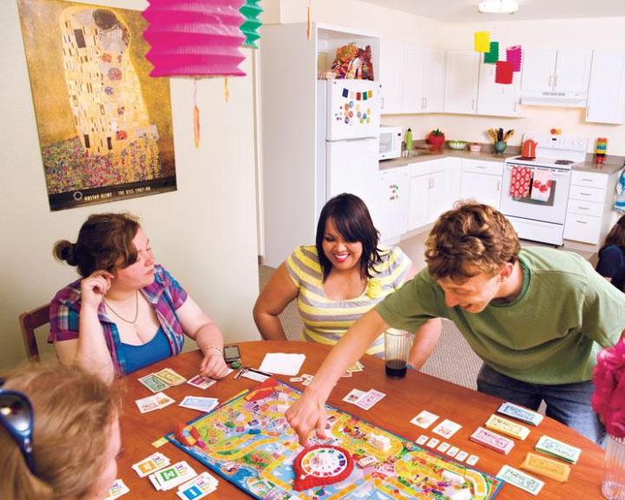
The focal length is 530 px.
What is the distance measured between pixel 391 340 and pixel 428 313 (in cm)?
15

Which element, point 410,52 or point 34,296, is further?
point 410,52

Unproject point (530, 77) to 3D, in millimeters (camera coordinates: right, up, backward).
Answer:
(2475, 1953, -6027)

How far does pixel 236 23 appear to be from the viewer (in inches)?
53.0

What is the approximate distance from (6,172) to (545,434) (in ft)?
6.98

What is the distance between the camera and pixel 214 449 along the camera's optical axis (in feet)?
4.54

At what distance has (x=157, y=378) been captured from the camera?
5.74 ft

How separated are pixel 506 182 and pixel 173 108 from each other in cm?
453

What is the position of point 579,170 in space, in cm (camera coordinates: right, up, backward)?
(277, 82, -552)

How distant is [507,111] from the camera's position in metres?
6.34

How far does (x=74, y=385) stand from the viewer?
0.80 metres

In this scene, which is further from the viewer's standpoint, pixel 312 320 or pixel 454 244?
pixel 312 320

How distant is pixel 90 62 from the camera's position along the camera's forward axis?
2.30m

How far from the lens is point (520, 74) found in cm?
610

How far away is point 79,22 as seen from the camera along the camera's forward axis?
2234 millimetres

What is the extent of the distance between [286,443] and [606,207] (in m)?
5.36

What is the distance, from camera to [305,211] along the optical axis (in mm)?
4824

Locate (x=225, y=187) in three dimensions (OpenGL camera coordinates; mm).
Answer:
(-488, 347, -2977)

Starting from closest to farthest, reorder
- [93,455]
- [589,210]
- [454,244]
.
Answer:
[93,455] < [454,244] < [589,210]

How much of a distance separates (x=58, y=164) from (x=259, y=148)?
9.32 feet

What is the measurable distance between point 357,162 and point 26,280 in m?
3.29

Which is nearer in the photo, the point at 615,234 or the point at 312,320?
the point at 312,320

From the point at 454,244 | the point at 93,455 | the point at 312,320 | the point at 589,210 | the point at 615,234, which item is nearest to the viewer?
the point at 93,455
